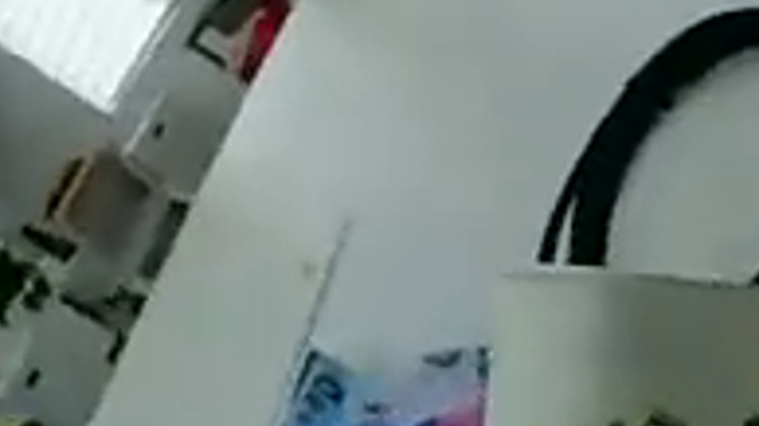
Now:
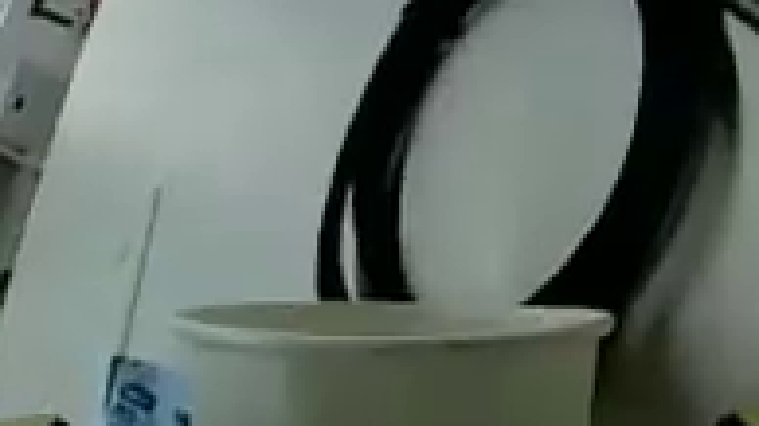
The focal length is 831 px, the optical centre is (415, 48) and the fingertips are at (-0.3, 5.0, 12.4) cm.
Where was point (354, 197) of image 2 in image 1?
[569, 230]
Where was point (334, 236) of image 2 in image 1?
[551, 252]
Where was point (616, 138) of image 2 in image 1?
out of view
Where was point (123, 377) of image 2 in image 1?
[316, 370]
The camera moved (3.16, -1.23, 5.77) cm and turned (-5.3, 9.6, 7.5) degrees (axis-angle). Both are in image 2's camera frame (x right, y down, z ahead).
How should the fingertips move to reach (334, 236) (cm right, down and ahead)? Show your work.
Same point in image 1: (551, 252)
Lens distortion: too large to triangulate
Estimated depth ≈ 25.8 cm
Right of the camera ≈ -2.6 cm
Down from the camera ≈ 6.0 cm
From the fingertips = (right, down, depth) - fingertips = (-2.6, 6.0, 25.8) - (-0.3, 5.0, 12.4) = (-2.3, 1.0, 13.4) cm
Would the fingertips close on that exact spot? no
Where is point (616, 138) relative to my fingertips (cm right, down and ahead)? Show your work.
Same point in image 1: out of view, so can't triangulate
Estimated depth ≈ 19.0 cm
Right of the camera = (x - centre x) * depth / focal length = (616 - 415) * 19.0 / 831 = 4.6 cm
Down from the camera = (y - centre y) * depth / focal length = (138 - 48) * 19.0 / 831 = 2.1 cm
From the fingertips = (right, down, depth) - fingertips = (4.6, 2.1, 19.0) - (-0.3, 5.0, 12.4) = (4.9, -2.9, 6.6) cm
Would the fingertips close on that exact spot? no
